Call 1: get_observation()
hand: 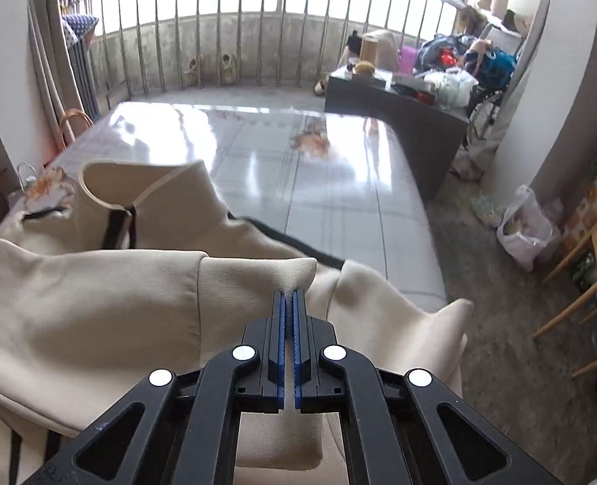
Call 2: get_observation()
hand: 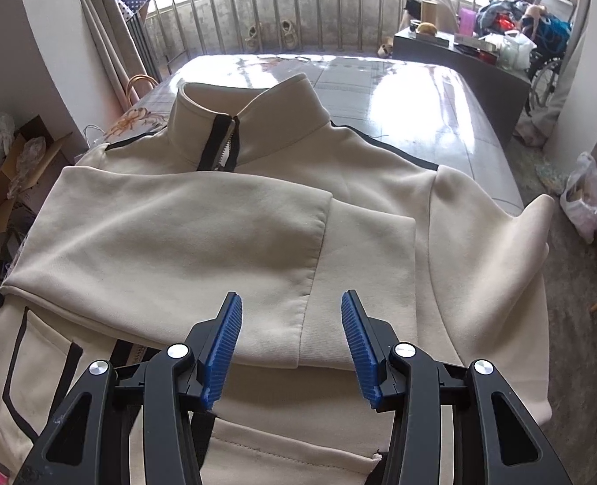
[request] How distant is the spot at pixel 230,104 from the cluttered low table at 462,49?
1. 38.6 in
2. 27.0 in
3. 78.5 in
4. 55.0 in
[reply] 1
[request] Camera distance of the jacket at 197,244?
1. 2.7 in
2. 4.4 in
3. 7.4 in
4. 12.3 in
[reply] 3
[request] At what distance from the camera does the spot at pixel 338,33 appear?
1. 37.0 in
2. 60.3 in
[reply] 2
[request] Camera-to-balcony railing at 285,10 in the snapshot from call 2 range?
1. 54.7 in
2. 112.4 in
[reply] 1
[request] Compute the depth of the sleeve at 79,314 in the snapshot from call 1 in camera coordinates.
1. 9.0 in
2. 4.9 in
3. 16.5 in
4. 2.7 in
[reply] 2
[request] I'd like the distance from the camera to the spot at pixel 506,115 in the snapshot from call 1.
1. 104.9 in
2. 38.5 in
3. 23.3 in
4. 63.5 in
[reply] 2
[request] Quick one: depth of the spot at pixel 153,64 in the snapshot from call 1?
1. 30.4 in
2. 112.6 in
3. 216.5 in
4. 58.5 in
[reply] 4
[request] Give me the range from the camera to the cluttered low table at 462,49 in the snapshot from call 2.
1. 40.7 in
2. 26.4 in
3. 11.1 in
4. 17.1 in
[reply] 2
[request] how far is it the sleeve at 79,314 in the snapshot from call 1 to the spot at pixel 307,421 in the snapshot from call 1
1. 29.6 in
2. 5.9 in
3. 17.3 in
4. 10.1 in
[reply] 2
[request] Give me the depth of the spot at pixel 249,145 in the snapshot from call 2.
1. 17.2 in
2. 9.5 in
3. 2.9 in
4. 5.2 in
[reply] 2
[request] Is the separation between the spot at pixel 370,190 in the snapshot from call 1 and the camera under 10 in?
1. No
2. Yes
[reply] 1
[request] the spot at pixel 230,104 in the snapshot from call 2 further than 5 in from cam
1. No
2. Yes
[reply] 2
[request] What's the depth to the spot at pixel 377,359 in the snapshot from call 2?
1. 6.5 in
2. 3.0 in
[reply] 2
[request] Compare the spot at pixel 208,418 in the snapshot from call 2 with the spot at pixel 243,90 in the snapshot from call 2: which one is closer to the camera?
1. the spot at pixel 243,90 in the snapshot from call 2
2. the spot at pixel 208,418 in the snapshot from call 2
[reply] 2
